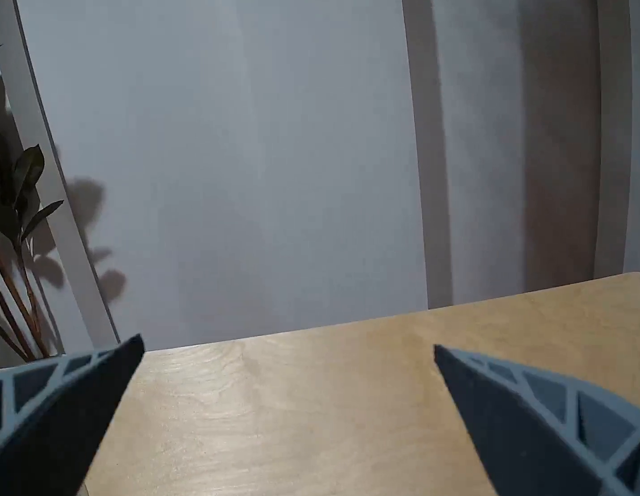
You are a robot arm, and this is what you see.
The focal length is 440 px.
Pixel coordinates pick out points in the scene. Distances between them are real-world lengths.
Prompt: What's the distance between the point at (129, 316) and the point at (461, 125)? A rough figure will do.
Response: 1.5 metres

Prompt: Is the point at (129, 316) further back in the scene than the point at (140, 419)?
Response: yes

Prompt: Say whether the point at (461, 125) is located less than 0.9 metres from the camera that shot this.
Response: no

